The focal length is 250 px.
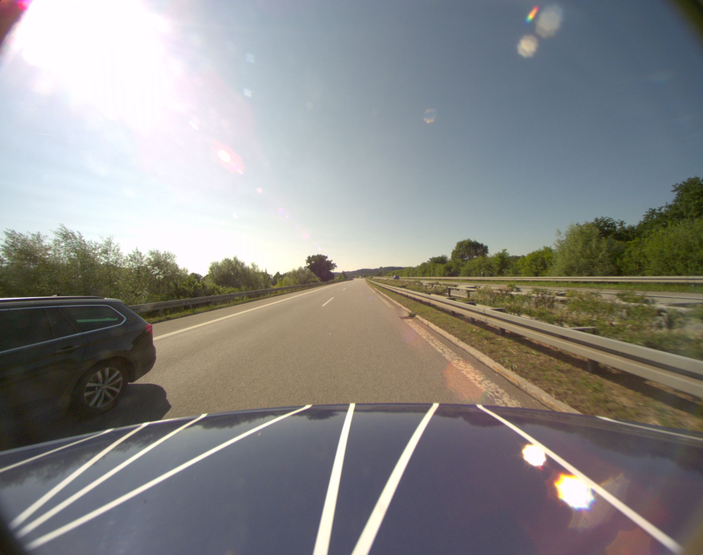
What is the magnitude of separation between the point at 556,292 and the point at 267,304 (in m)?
18.7

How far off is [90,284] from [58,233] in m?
2.84

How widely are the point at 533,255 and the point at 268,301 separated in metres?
29.0

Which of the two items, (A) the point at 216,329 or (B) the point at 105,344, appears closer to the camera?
(B) the point at 105,344

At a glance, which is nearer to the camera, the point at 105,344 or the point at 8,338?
the point at 8,338

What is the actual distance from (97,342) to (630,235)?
169ft

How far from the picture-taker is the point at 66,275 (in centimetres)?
1297

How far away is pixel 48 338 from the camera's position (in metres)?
2.62

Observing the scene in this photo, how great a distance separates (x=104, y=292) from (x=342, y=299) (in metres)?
13.4

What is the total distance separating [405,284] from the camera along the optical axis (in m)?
20.6

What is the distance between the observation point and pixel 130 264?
697 inches

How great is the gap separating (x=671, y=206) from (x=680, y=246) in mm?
22650

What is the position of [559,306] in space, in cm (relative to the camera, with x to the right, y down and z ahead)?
(411, 52, 492)

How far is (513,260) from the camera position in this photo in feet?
115

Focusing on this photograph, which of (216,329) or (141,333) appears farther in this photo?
(216,329)

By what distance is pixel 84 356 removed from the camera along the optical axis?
2.80 m

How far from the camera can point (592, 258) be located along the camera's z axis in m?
19.3

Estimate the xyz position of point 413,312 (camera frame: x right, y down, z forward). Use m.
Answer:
(2.46, 1.33, 10.05)

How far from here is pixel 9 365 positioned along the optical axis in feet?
7.27

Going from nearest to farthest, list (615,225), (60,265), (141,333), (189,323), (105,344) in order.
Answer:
(105,344)
(141,333)
(189,323)
(60,265)
(615,225)

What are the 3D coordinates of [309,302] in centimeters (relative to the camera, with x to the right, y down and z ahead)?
(-302, 155, 1710)

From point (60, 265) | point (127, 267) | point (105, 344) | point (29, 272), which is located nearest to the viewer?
point (105, 344)

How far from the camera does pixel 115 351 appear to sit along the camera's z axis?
3.15 meters
